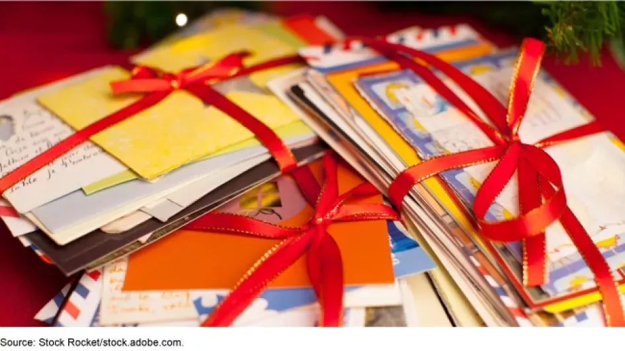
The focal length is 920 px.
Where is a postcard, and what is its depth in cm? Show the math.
Location: (128, 239)
Edge pixels: (54, 263), (324, 149)
Span in pixels = √((324 - 54)² + (263 - 149)²) = 293 px
Real span ≈ 14.0 cm
Distance from the camera = focal length × real span / span in pixels = 920 × 14.0 / 293 = 44.0 cm
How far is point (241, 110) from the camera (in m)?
0.507
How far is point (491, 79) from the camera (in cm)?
53.9
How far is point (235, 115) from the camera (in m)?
0.503
